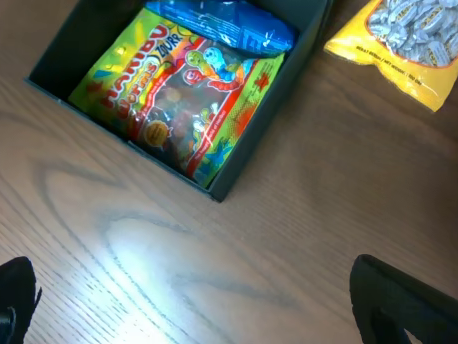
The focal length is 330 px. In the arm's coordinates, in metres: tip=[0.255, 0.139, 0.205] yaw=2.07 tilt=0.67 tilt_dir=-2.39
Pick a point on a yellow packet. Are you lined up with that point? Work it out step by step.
Yellow packet: at (416, 32)
Going straight down, the gripper lands at: (232, 248)
Offset right in the image ~ 0.165 m
Offset up in the image ~ 0.187 m
Image right, in the arm's axes = (cos(yaw), sin(yaw)) = (cos(2.07), sin(2.07)) = (-0.479, 0.878)
Image up, in the arm's axes = (-sin(yaw), cos(yaw)) = (-0.878, -0.479)
Move = offset right * image right + offset up * image up = 0.165 * (-0.479, 0.878) + 0.187 * (-0.878, -0.479) = (-0.243, 0.055) m
Goal = tip + move = (0.255, 0.139) + (-0.243, 0.055) = (0.012, 0.194) m
Length of the move = sqrt((-0.243)**2 + 0.055**2) = 0.249 m
Lined up (within 0.02 m)? 0.249 >= 0.02, so no
